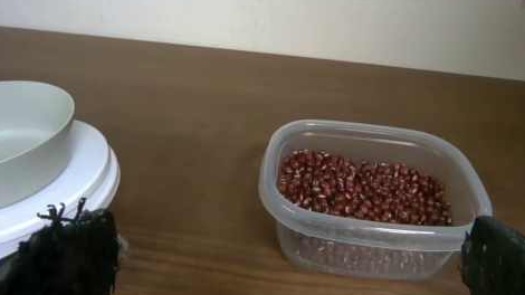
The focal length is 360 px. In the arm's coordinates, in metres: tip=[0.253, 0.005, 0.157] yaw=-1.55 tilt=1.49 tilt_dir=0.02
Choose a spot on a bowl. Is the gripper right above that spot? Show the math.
Bowl: pixel (7, 117)
Where the gripper would land: below the picture
Error right in the picture ≈ -0.241 m
Error up in the picture ≈ 0.192 m
Picture right, in the arm's axes = (cos(yaw), sin(yaw)) = (cos(-1.55), sin(-1.55)) = (0.021, -1.000)
Picture up, in the arm's axes = (-sin(yaw), cos(yaw)) = (1.000, 0.021)
Move = error right * picture right + error up * picture up = -0.241 * (0.021, -1.000) + 0.192 * (1.000, 0.021) = (0.187, 0.245) m
Goal = tip + move = (0.253, 0.005) + (0.187, 0.245) = (0.440, 0.250) m
Distance to move = sqrt(0.187^2 + 0.245^2) = 0.308 m
Lined up (within 0.02 m)? 0.308 >= 0.02, so no
